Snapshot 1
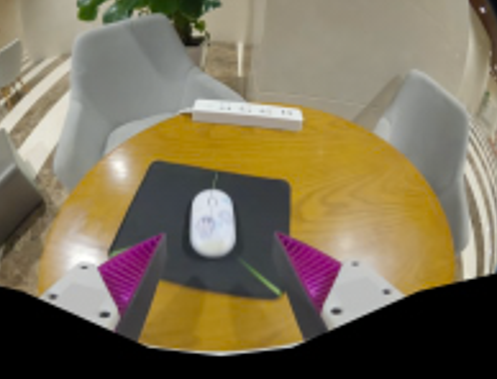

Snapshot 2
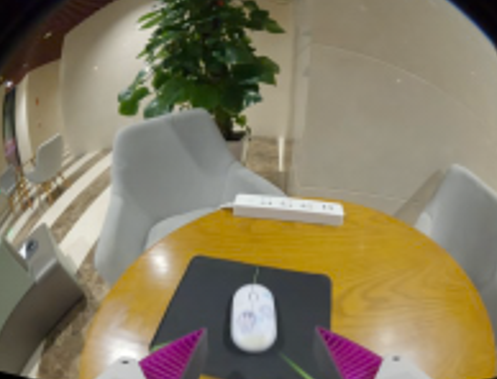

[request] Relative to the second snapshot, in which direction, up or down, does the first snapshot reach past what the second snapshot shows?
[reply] down
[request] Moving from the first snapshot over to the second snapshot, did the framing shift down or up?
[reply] up
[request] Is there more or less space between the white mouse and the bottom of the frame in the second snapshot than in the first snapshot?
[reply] less
